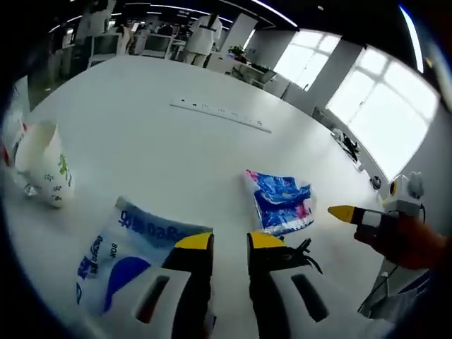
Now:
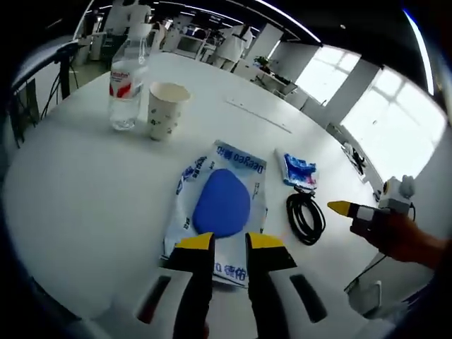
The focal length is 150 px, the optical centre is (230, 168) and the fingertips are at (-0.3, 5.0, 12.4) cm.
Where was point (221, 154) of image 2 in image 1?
[128, 225]
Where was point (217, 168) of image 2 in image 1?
[121, 255]
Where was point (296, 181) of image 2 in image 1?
[278, 227]
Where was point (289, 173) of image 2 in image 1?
[266, 217]
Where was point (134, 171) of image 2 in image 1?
out of view
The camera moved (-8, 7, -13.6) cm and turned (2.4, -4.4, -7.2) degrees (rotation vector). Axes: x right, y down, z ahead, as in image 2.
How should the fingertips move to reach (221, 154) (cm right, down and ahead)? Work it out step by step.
Match in image 1: (128, 225)
Lens distortion: too large to triangulate
Depth: about 24.8 cm
Right of the camera = (x - centre x) * depth / focal length = (221 - 230) * 24.8 / 150 = -1.5 cm
Down from the camera = (y - centre y) * depth / focal length = (154 - 168) * 24.8 / 150 = -2.3 cm
From the fingertips = (right, down, depth) - fingertips = (-1.5, -2.3, 24.8) - (-0.3, 5.0, 12.4) = (-1.2, -7.3, 12.4) cm
Is that point where the fingertips would close? no
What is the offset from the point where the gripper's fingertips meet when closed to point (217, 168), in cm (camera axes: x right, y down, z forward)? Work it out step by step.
Match in image 1: (121, 255)
Lens distortion: too large to triangulate
Depth: about 23.2 cm
Right of the camera = (x - centre x) * depth / focal length = (217 - 230) * 23.2 / 150 = -2.0 cm
Down from the camera = (y - centre y) * depth / focal length = (168 - 168) * 23.2 / 150 = 0.0 cm
From the fingertips = (right, down, depth) - fingertips = (-2.0, 0.0, 23.2) - (-0.3, 5.0, 12.4) = (-1.7, -5.0, 10.8) cm
Is that point where the fingertips would close? no
